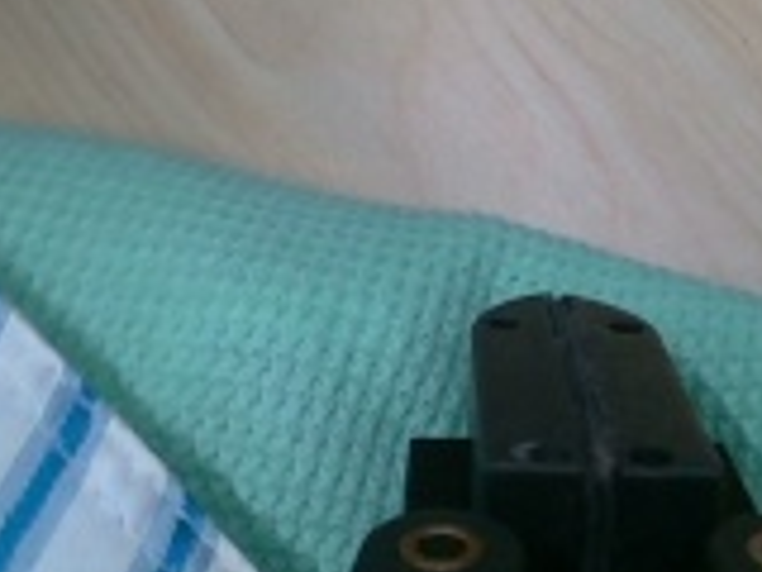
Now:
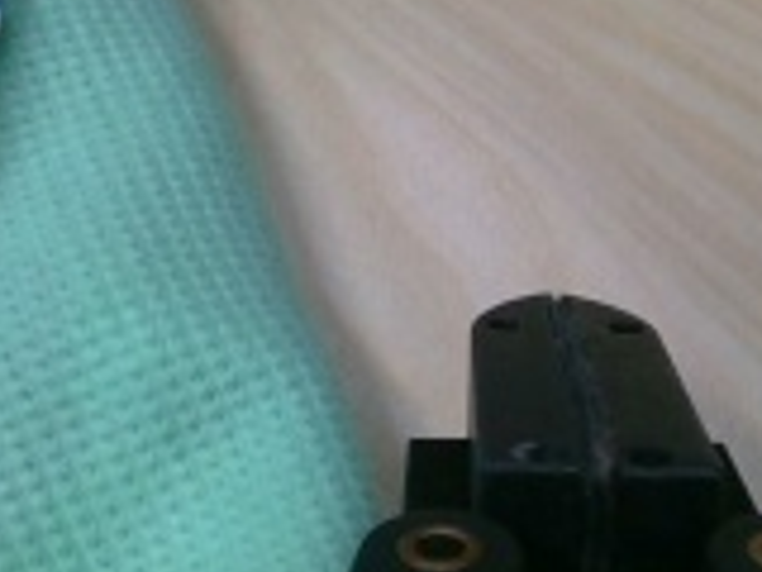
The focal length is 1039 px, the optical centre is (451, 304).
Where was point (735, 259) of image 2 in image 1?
out of view
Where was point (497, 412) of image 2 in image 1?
on the gripper
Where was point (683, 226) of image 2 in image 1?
out of view
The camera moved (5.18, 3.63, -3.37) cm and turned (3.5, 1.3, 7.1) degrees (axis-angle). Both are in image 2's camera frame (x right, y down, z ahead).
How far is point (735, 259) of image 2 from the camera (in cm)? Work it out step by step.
Same point in image 1: out of view, so can't triangulate
Estimated depth ≈ 14.6 cm
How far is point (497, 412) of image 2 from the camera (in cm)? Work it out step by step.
Same point in image 1: it moves with the camera, so can't triangulate
Estimated depth ≈ 8.0 cm
